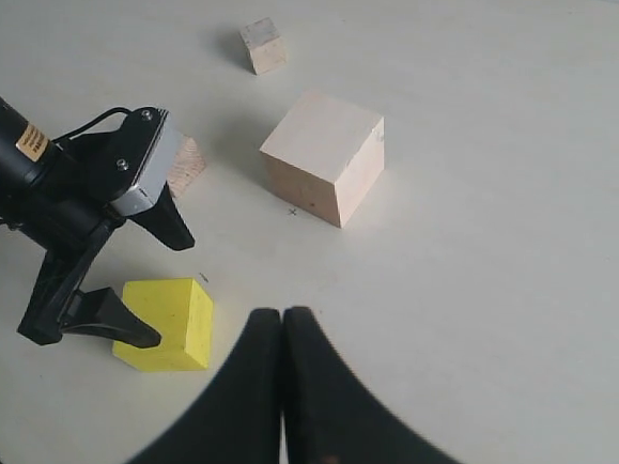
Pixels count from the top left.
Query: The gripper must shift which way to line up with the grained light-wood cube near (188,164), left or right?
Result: left
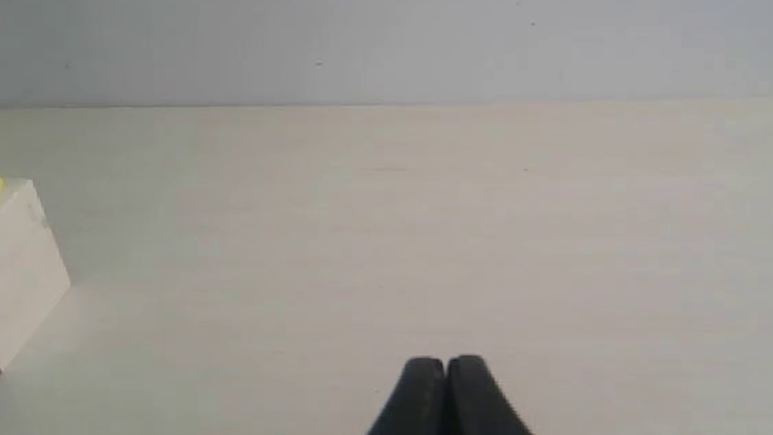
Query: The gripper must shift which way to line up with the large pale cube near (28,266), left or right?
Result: left
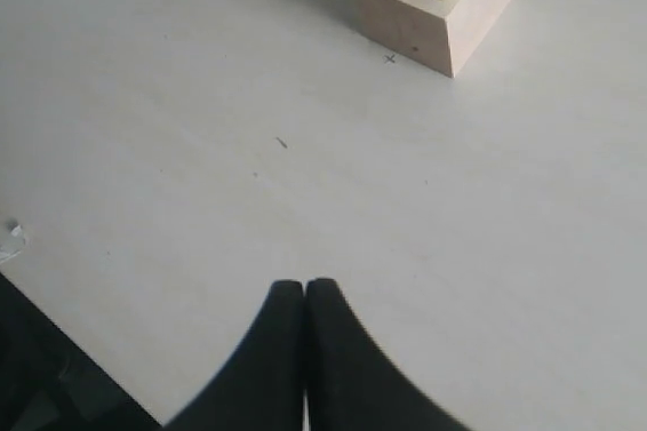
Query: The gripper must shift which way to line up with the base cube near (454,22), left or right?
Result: right
